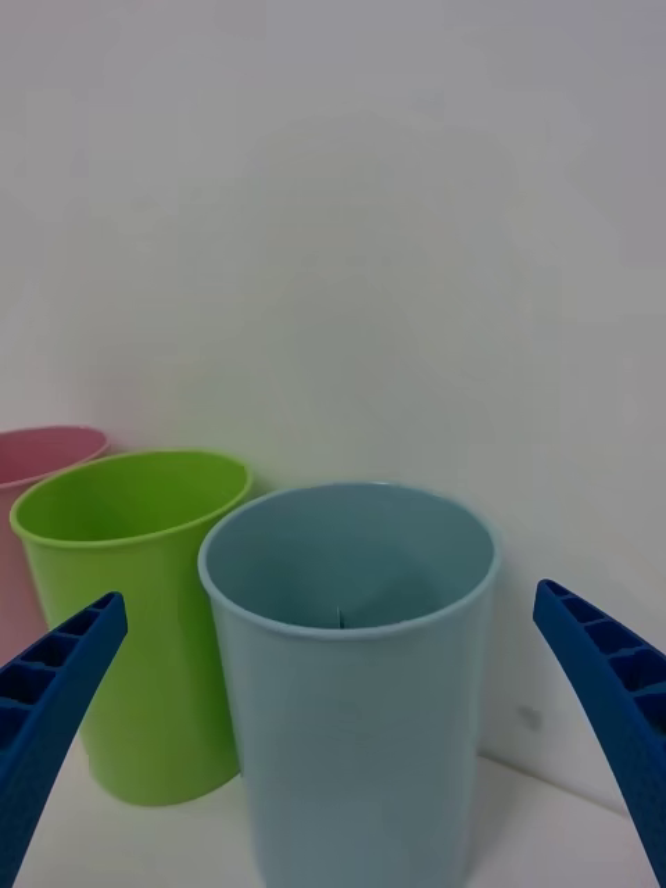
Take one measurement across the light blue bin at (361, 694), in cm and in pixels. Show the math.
True span: about 13.3 cm
Edges: (226, 685), (480, 685)
Span in the image = 480 - 226 = 254 px
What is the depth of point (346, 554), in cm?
38.8
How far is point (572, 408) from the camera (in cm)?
31.4
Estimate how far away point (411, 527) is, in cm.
36.6
